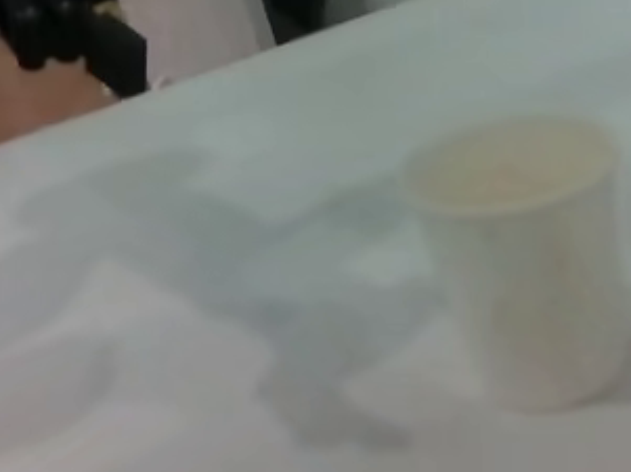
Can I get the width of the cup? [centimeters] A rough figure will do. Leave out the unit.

6

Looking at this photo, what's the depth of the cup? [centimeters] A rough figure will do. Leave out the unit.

38

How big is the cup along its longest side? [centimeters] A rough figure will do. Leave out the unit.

9

